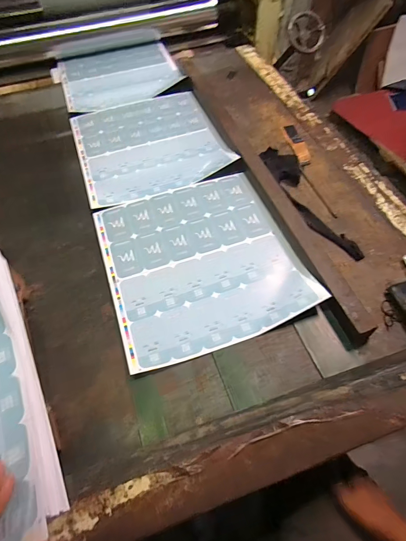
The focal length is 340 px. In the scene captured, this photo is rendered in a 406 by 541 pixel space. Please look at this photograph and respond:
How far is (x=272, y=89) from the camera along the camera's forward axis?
3.432ft

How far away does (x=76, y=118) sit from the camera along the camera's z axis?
3.216ft

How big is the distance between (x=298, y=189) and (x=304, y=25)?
0.693 metres

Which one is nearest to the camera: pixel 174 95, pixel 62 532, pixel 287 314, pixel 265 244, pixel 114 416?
pixel 62 532

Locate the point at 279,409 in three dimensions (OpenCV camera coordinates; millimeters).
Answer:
(115, 209, 515)

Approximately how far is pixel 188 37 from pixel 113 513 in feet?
4.694

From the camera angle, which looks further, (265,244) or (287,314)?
(265,244)

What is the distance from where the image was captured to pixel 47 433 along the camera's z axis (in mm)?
384

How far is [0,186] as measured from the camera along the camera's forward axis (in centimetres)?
79.5

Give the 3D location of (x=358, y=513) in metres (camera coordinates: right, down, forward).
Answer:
(0.225, 0.353, 0.499)

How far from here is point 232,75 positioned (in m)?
1.116

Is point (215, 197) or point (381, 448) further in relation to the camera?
point (381, 448)

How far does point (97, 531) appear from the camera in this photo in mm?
438

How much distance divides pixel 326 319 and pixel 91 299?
429 millimetres

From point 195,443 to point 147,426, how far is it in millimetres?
85

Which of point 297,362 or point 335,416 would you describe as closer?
point 335,416

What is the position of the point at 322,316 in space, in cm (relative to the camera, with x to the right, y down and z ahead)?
(21.2, 8.1, 61.0)

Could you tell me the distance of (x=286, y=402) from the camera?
0.523m

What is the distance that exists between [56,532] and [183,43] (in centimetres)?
144.8

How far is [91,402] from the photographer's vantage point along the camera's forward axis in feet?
1.794

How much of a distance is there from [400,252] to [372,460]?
91.6cm

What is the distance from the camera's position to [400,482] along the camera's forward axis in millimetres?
1178

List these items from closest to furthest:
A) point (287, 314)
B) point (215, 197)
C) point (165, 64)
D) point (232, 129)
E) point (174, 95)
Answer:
point (287, 314) < point (215, 197) < point (232, 129) < point (174, 95) < point (165, 64)
